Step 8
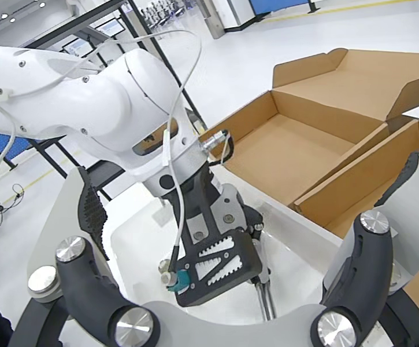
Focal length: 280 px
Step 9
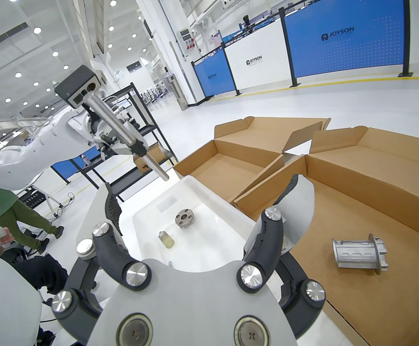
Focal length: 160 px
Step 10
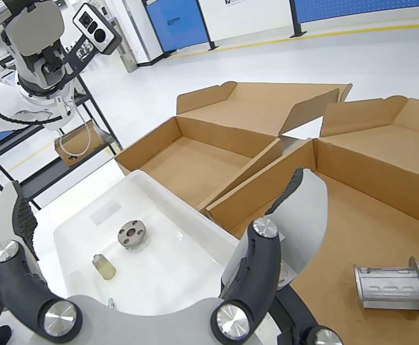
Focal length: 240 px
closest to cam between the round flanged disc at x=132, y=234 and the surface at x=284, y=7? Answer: The round flanged disc at x=132, y=234
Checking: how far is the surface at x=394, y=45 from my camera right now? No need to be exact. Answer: 210 cm
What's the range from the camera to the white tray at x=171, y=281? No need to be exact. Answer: 36 cm
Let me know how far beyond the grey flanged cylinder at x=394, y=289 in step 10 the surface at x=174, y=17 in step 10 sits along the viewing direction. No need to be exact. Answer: 357 cm
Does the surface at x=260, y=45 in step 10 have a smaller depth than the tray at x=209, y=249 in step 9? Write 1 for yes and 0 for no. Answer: 0
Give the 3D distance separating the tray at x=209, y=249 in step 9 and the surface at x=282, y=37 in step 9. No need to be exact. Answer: 356 cm
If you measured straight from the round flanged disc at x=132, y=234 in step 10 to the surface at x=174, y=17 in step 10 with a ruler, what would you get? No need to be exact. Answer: 441 cm
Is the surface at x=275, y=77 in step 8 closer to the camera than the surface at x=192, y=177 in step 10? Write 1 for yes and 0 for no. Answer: 0
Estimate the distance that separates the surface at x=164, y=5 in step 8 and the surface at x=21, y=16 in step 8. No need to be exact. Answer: 258 cm
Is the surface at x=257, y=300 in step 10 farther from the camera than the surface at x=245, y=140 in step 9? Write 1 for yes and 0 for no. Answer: 0
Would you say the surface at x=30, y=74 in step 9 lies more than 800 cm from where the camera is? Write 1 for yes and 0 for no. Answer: 0
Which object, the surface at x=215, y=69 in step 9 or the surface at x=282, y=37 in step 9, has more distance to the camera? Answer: The surface at x=215, y=69 in step 9
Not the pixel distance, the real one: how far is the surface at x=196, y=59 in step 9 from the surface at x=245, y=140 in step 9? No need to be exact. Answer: 463 cm
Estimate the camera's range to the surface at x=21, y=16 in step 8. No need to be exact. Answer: 501 cm
